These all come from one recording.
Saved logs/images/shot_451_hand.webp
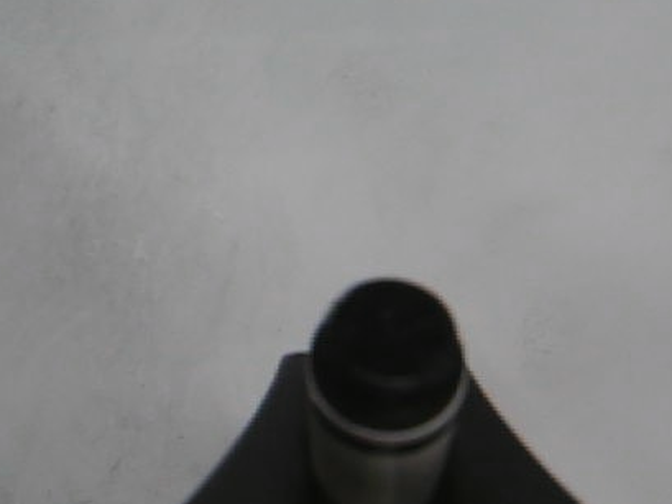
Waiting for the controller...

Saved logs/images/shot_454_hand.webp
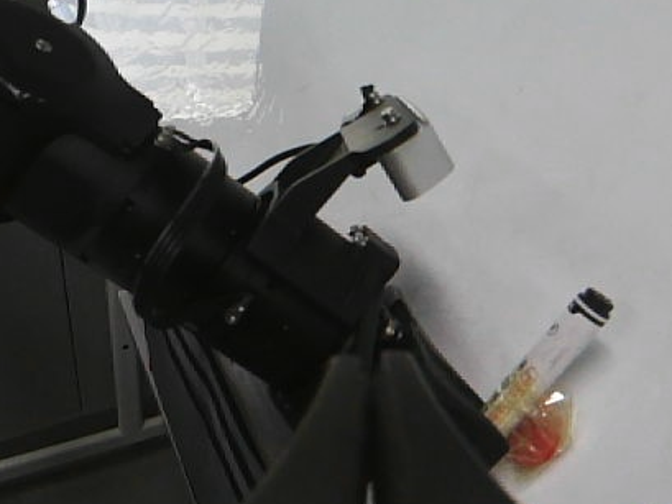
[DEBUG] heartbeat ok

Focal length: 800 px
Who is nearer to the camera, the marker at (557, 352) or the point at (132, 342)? The marker at (557, 352).
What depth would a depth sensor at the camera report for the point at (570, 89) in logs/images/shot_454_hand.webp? 41.2 centimetres.
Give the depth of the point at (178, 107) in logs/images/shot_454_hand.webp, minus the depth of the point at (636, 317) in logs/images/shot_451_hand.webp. 46.6 centimetres.
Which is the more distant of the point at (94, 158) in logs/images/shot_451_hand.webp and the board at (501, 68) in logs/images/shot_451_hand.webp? The point at (94, 158) in logs/images/shot_451_hand.webp.
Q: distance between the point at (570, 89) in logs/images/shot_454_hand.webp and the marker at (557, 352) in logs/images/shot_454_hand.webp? 15.1 centimetres.
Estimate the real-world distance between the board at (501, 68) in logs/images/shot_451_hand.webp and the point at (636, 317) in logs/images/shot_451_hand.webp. 7.9 centimetres.
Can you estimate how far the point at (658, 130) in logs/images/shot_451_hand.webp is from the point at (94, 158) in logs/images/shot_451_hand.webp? 17.1 centimetres.
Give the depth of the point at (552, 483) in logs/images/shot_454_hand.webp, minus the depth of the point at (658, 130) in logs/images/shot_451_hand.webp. 13.4 centimetres.
